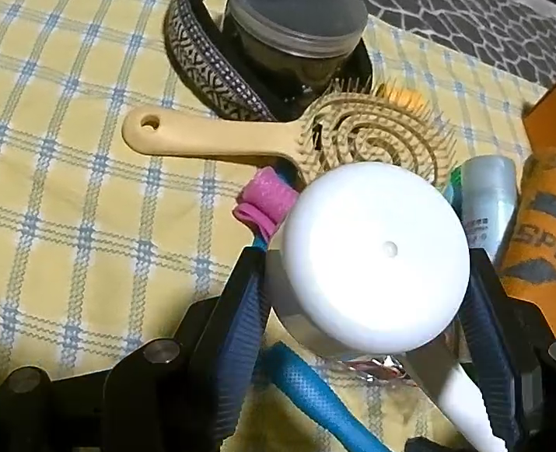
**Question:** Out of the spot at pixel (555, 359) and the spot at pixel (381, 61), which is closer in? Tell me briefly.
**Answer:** Should be the spot at pixel (555, 359).

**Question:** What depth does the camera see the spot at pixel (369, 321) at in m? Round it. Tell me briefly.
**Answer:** I'd estimate 0.09 m.

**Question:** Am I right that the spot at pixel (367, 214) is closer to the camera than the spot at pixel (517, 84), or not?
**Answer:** Yep

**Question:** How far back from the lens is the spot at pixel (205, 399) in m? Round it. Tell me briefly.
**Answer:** The spot at pixel (205, 399) sits about 0.08 m away.

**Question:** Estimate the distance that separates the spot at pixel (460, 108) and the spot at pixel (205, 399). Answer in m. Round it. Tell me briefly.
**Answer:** Looks like 0.34 m.

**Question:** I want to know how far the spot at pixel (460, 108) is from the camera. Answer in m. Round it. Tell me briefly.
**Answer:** I'd say 0.35 m.

